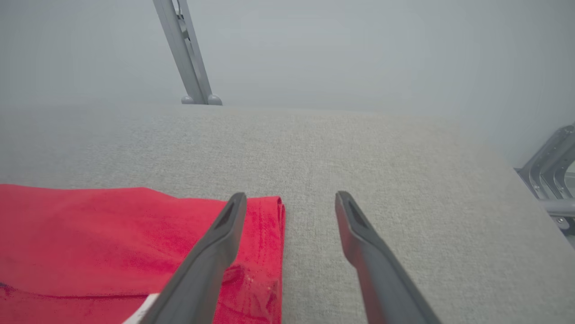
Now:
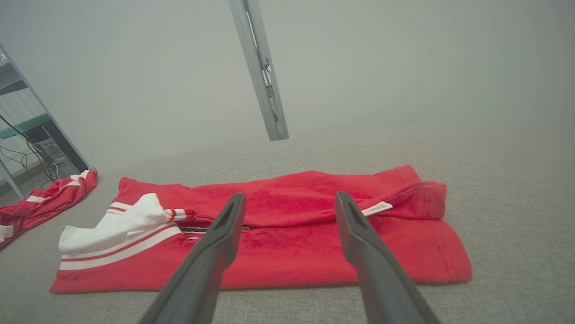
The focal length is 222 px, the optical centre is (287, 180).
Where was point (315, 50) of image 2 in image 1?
out of view
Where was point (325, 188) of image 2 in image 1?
[150, 224]
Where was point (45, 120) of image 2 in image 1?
out of view
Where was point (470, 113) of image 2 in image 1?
[415, 98]
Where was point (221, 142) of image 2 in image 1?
[127, 89]
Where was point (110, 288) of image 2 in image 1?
out of view
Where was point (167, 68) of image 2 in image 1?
out of view
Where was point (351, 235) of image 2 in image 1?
on the gripper
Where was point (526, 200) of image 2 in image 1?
[409, 274]
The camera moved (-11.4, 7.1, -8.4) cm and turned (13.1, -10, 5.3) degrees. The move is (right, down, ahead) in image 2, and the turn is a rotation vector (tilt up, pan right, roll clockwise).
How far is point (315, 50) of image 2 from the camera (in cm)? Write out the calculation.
Match in image 1: out of view, so can't triangulate
Depth by eye ≈ 60.4 cm
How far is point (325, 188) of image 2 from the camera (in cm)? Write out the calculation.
Match in image 1: (150, 224)
Lens distortion: small
Corrected for the turn = (150, 224) rotated by (-13.1, 10, -5.3) degrees = (197, 285)
Parallax in x = 197 - 325 = -128 px
Pixels from centre = 197 - 287 = -90 px
Depth = (focal length * move right - pixels from centre * move ahead) / parallax = (222 * (-11.4) - (-90) * (-8.4)) / (-128) = (-2530.8 - 756) / (-128) = -3286.8 / (-128) = 25.7 cm
